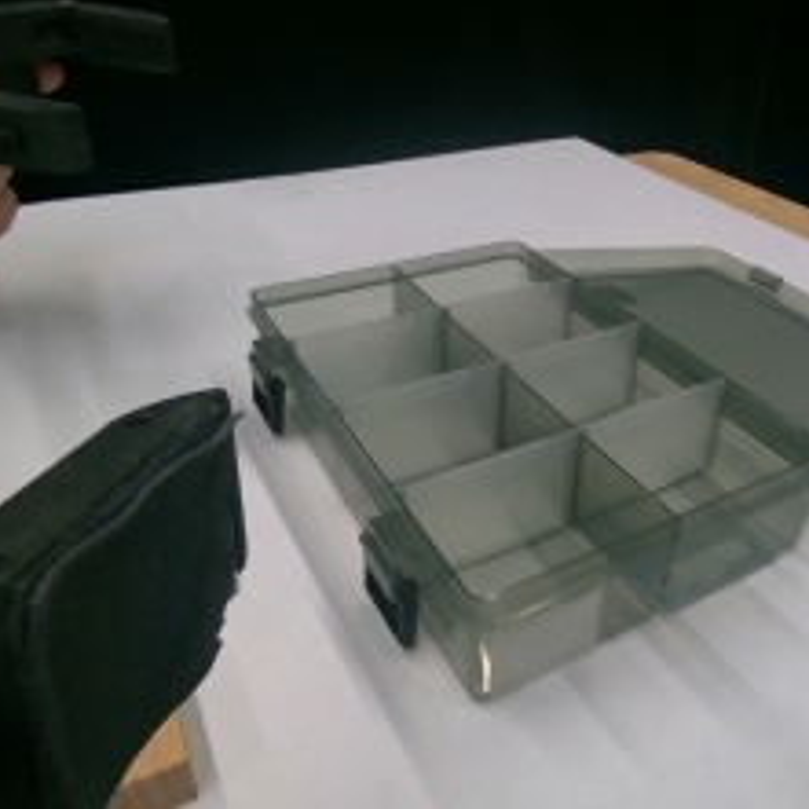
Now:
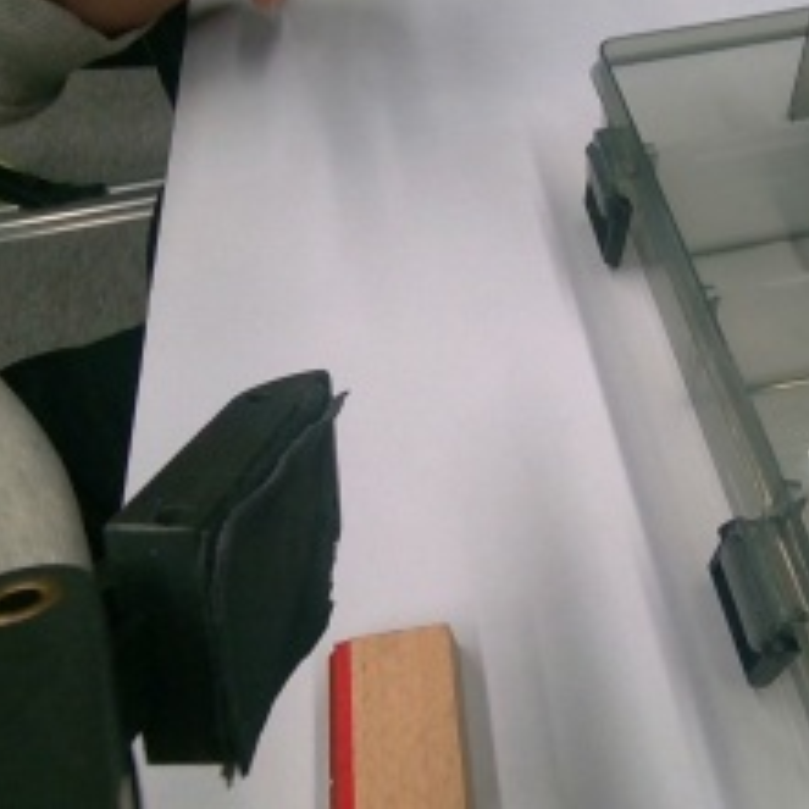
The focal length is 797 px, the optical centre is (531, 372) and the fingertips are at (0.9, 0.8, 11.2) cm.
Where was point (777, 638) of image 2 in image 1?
[403, 581]
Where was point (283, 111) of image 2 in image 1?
out of view
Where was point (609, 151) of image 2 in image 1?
[264, 351]
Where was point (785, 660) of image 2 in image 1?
[413, 601]
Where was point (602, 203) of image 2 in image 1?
[263, 387]
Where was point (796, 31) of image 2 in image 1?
[385, 279]
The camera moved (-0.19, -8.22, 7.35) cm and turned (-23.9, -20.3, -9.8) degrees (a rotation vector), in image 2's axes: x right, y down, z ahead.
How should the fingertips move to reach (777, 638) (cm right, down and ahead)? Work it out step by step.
Match in image 1: (403, 581)
Lens distortion: small
With the camera's turn undone = (403, 581) rotated by (23.9, 20.3, 9.8) degrees = (687, 241)
Shift in y = 241 − 638 = -397 px
Pixels from centre = 241 − 372 = -131 px
Depth = (focal length × move down − pixels from centre × move ahead) / shift = (797 × (-8.22) − (-131) × 7.35) / (-397) = (-6551.34 − (-962.85)) / (-397) = -5588.49 / (-397) = 14.1 cm
Right of the camera = (x − centre x) × depth / focal length = (777 − 531) × 14.1 / 797 = 4.4 cm
Down from the camera = (y − centre y) × depth / focal length = (638 − 372) × 14.1 / 797 = 4.7 cm
Offset = (right, down, depth) − fingertips = (4.4, 4.7, 14.1) − (0.9, 0.8, 11.2) = (3.5, 3.9, 2.9) cm
Between the fingers? no
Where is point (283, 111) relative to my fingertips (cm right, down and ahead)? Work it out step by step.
Match in image 1: out of view, so can't triangulate
Estimated depth ≈ 28.5 cm
Right of the camera = (x − centre x) × depth / focal length = (283 − 531) × 28.5 / 797 = -8.9 cm
Down from the camera = (y − centre y) × depth / focal length = (111 − 372) × 28.5 / 797 = -9.3 cm
Offset = (right, down, depth) − fingertips = (-8.9, -9.3, 28.5) − (0.9, 0.8, 11.2) = (-9.8, -10.1, 17.3) cm
Between the fingers? no
